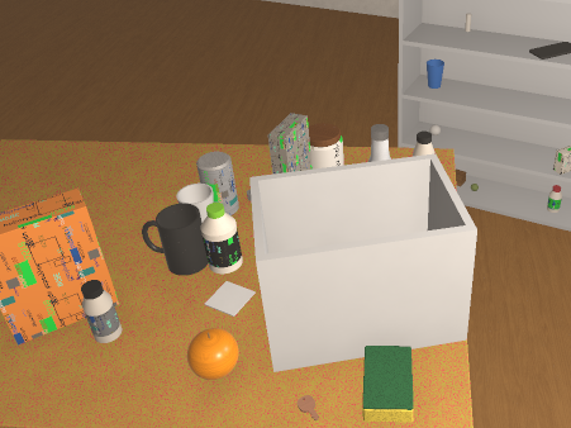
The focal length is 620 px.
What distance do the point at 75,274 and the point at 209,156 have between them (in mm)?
339

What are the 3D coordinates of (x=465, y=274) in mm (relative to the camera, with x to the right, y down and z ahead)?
(256, 86, 873)

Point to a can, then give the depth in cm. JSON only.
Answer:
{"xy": [219, 179], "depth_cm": 121.3}

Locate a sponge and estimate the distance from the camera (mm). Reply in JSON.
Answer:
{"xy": [388, 384], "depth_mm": 872}

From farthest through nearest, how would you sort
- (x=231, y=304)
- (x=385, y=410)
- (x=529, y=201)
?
(x=529, y=201)
(x=231, y=304)
(x=385, y=410)

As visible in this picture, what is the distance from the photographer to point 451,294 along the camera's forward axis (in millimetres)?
895

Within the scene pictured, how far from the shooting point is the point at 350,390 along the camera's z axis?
91.2 centimetres

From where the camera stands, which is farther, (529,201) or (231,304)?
(529,201)

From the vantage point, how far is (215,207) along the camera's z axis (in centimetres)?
109.1

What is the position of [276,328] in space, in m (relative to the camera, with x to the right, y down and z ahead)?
(-0.011, 0.161, 0.900)

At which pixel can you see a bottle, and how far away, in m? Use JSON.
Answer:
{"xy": [100, 312], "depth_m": 1.003}

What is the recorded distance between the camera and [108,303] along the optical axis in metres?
1.008

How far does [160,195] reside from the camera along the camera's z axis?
1.359m

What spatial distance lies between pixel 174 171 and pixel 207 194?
0.237 meters

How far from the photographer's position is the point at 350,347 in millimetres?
940

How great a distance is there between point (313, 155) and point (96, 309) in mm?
517

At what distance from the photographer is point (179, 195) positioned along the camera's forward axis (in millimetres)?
1200

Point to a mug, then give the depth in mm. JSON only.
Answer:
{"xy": [179, 241], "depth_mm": 1101}

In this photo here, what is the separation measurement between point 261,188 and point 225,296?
0.220 m

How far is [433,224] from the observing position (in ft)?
3.332
